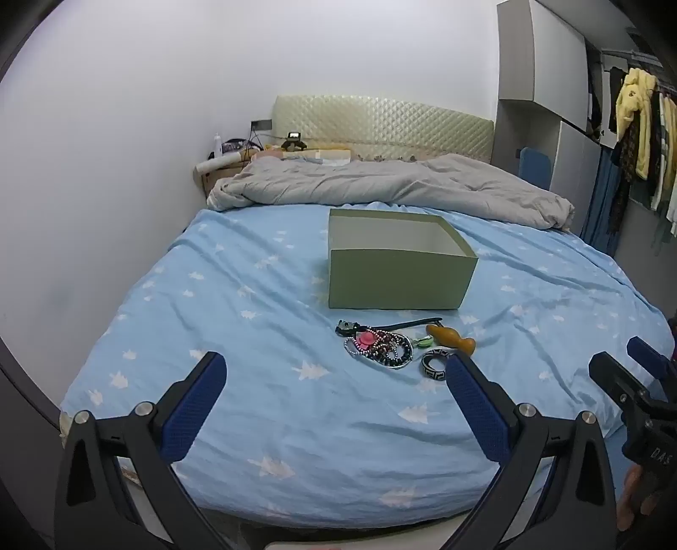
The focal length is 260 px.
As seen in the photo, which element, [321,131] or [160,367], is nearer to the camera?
[160,367]

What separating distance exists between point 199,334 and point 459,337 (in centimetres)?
38.6

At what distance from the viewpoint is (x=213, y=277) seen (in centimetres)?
48.1

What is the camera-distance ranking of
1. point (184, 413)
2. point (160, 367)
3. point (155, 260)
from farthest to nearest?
point (155, 260) > point (160, 367) > point (184, 413)

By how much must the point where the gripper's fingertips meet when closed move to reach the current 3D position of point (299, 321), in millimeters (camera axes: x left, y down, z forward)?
(54, 31, 259)

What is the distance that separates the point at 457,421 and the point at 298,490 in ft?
0.622

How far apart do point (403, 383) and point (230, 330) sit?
25.6 centimetres

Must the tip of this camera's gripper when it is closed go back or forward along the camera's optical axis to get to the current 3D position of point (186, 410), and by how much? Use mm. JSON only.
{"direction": "back", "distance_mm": 61}

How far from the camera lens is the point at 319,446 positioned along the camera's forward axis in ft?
0.750

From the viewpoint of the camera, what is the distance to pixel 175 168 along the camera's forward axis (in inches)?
45.25

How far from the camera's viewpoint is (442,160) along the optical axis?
132.5cm

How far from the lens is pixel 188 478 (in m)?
0.175

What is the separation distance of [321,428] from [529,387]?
0.295 m

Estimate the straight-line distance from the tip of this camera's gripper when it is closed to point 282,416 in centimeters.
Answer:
18.1

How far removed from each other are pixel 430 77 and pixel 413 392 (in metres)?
2.148

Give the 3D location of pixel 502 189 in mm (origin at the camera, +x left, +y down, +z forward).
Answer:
(-796, -423, 1001)

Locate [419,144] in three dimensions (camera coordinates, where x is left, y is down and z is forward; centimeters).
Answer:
(-63.3, -100.5, 168.7)

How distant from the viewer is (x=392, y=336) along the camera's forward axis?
1.193ft

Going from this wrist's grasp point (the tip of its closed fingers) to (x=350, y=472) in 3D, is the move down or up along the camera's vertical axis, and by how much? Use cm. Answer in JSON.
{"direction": "down", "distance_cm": 15.8}

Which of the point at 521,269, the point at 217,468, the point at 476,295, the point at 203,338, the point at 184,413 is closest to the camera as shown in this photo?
the point at 184,413

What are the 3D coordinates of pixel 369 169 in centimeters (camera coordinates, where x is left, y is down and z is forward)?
(-16.9, -54.7, 121.2)

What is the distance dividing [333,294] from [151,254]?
3.666 feet

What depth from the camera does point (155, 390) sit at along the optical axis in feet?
0.843

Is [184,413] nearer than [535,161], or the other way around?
[184,413]

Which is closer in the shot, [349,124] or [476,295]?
[476,295]

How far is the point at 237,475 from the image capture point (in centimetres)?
19.2

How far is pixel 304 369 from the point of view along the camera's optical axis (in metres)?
0.314
